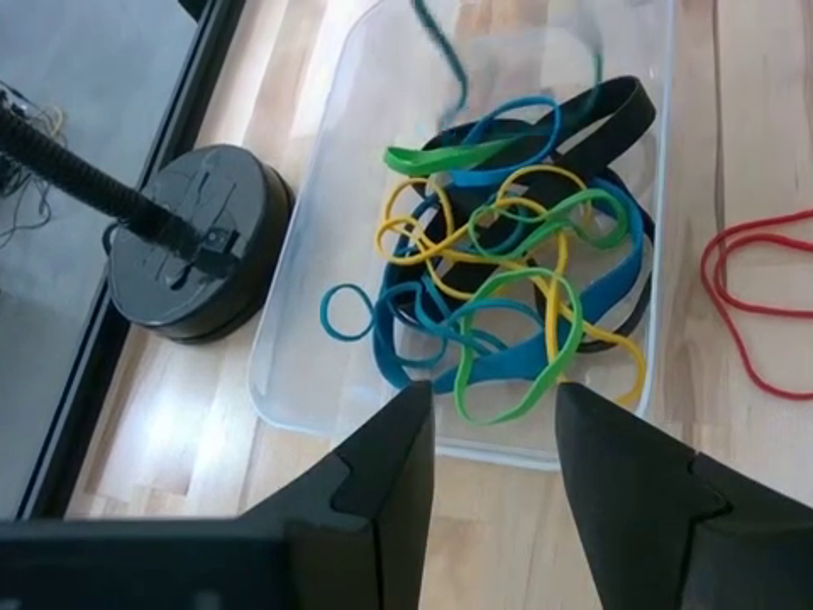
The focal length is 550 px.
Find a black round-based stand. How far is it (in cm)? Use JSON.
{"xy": [192, 302], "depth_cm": 30.5}
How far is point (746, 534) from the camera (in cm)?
5.1
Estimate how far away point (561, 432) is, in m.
0.101
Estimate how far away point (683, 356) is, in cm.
21.5
